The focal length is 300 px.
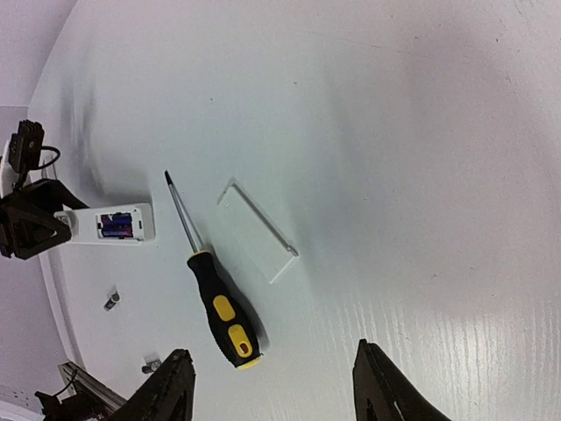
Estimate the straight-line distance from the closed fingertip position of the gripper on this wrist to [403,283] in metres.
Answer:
0.078

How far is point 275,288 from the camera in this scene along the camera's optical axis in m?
0.180

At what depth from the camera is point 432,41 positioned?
0.371 ft

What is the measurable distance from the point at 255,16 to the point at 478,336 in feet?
0.734

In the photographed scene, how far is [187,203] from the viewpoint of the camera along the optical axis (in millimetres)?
220

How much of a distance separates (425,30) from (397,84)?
3.2 centimetres

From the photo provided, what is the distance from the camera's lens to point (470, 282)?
116 millimetres

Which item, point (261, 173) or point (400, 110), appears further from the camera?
point (261, 173)

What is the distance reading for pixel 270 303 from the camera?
0.184 m

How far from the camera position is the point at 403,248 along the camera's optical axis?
134 millimetres

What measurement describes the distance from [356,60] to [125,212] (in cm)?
21.6

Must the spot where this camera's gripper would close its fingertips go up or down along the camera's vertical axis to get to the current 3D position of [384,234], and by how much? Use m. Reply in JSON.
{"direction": "up", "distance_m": 0.041}

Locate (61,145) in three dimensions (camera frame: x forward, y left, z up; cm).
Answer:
(41.0, 35.5, 11.0)

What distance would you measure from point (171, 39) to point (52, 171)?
0.393 meters

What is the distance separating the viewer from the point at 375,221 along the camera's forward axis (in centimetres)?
14.1

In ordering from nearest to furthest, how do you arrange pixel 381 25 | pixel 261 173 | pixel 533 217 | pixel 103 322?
1. pixel 533 217
2. pixel 381 25
3. pixel 261 173
4. pixel 103 322

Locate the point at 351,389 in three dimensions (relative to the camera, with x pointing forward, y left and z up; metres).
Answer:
(0.156, -0.047, -0.108)

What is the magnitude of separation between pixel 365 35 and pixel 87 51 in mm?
403

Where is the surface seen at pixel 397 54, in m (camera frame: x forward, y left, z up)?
(0.124, -0.059, 0.075)

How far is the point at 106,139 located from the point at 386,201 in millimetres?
300

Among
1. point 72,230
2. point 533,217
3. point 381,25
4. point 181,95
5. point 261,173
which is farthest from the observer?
point 72,230

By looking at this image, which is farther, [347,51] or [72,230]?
[72,230]

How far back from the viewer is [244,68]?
177mm

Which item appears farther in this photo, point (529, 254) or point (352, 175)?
point (352, 175)

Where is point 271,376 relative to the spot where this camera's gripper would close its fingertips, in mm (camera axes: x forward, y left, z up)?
(98, 1, -65)

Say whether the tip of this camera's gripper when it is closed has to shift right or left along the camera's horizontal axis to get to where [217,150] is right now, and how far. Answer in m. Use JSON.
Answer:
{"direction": "left", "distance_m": 0.037}

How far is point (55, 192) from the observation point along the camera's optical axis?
0.290 metres
